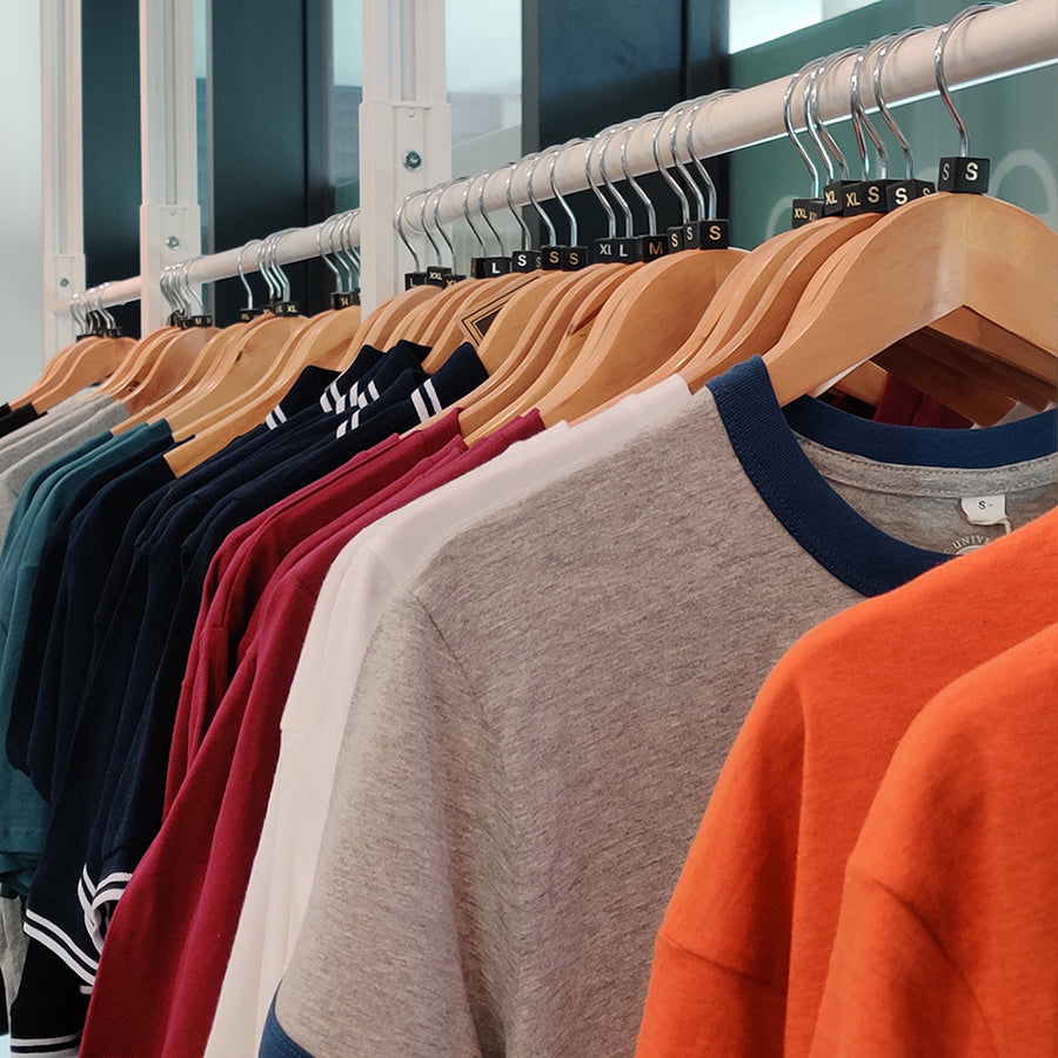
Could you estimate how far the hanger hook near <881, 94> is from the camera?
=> Approx. 110 centimeters
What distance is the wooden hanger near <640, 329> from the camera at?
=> Approx. 115 centimeters
